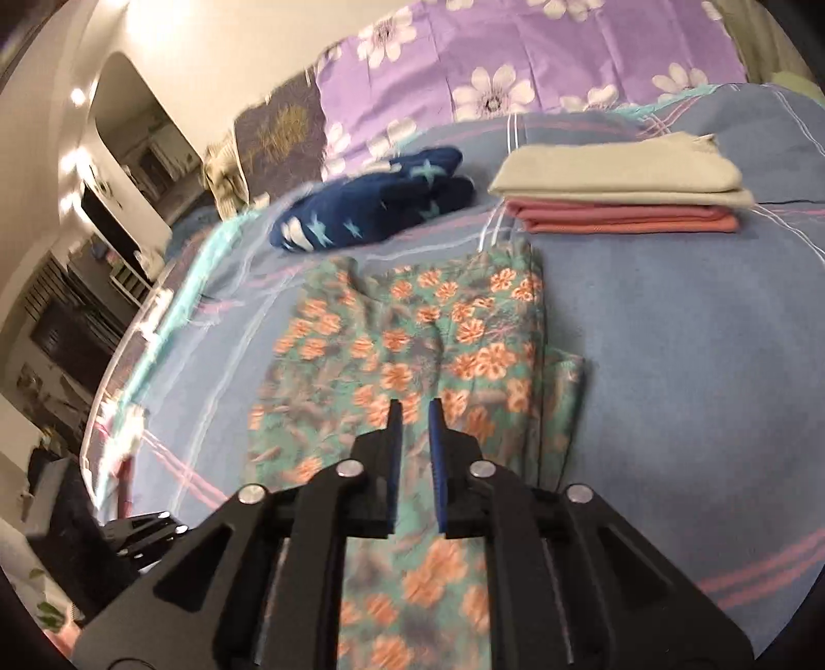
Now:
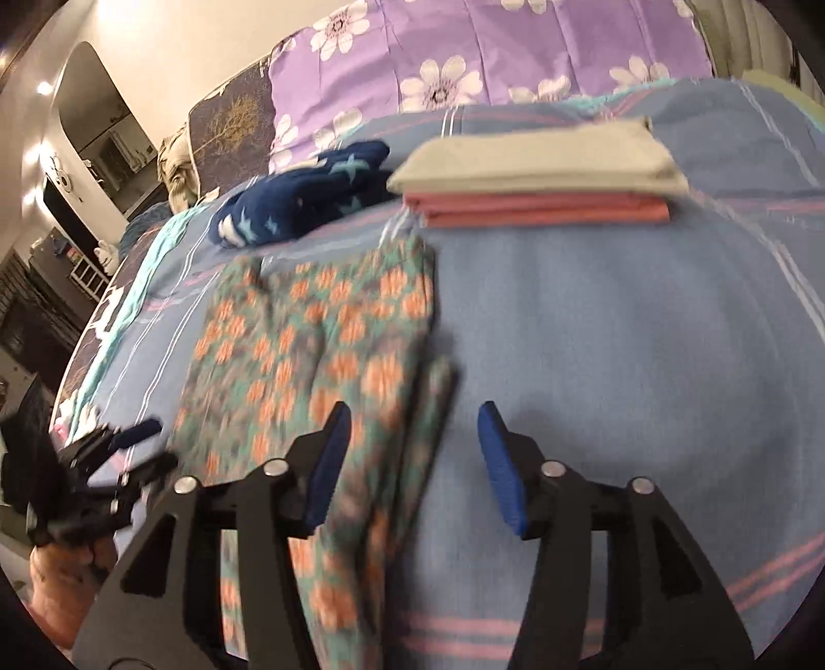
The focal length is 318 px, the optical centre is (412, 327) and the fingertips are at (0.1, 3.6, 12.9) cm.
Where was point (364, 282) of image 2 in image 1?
[471, 282]
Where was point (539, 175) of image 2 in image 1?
[630, 186]
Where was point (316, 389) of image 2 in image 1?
[441, 389]
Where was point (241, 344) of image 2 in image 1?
[335, 342]
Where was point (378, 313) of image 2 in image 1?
[493, 311]
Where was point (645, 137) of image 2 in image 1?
[712, 153]
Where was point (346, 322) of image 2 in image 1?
[461, 322]
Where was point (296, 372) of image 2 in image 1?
[418, 372]
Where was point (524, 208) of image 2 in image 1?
[614, 217]
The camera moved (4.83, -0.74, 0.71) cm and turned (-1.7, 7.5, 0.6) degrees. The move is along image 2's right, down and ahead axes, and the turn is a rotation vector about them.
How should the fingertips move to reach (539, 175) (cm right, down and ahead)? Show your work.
Match in image 1: (630, 186)
Lens distortion: too large to triangulate
Estimated depth ≈ 18.4 cm
Right of the camera ≈ 8.6 cm
Down from the camera ≈ -10.2 cm
From the fingertips = (right, down, depth) − fingertips = (8.6, -10.2, 18.4) − (0.1, 3.6, 12.9) = (8.5, -13.8, 5.5) cm
Between the fingers? no
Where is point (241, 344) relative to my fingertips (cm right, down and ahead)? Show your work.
Match in image 1: (335, 342)
Lens distortion: too large to triangulate
Estimated depth ≈ 23.5 cm
Right of the camera ≈ -14.1 cm
Down from the camera ≈ 1.4 cm
From the fingertips = (right, down, depth) − fingertips = (-14.1, 1.4, 23.5) − (0.1, 3.6, 12.9) = (-14.2, -2.2, 10.6) cm
Between the fingers? no
